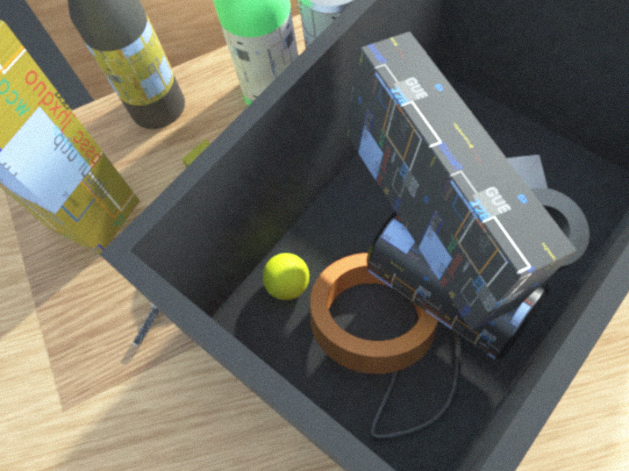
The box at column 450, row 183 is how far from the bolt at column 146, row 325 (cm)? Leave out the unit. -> 30.4
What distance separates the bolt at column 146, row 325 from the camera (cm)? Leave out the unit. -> 50.6
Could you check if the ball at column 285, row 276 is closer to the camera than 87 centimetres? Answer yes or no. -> Yes
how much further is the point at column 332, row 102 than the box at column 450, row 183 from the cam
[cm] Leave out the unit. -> 13.4
